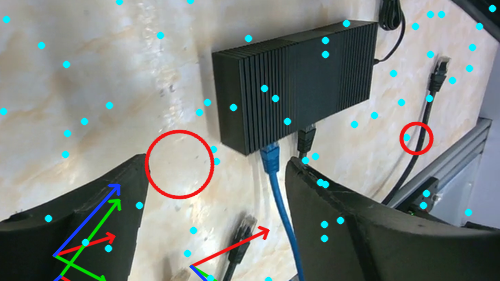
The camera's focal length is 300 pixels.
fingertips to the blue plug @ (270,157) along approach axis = 4.6 cm.
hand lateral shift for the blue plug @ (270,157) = Right: 4.3 cm.
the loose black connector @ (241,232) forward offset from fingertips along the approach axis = 1.1 cm.
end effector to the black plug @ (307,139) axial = 7.0 cm.
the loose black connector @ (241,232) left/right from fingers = Right: 2.3 cm.
